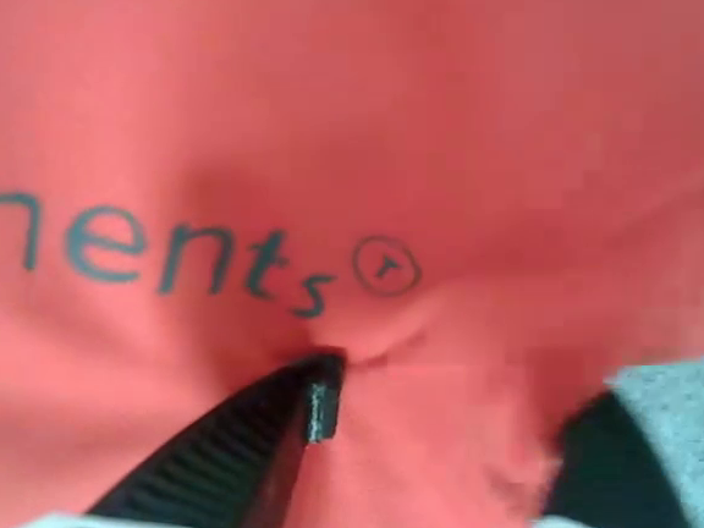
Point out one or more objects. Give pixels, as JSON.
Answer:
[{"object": "red shirt", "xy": [325, 135]}]

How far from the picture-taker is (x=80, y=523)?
0.075 m

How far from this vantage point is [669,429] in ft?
0.448

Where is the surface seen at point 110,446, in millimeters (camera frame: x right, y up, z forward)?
(-58, -44, 134)

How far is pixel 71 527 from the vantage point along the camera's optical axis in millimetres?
75

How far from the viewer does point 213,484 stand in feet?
0.288

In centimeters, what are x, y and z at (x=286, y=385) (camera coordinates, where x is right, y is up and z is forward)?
(-1.4, -2.5, 11.4)

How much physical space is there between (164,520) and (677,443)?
0.125m

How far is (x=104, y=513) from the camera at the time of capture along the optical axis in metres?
0.080

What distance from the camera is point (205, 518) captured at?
82 mm

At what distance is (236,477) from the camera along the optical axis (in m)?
0.090

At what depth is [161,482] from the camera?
0.086 m
